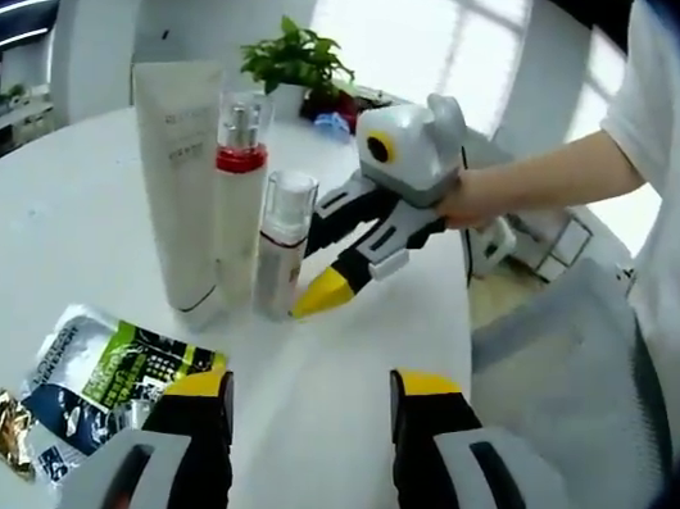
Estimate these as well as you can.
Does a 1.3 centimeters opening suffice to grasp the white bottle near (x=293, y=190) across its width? no
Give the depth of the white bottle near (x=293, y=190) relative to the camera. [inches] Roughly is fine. 6 inches
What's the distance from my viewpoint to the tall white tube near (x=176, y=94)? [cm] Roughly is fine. 9 centimeters
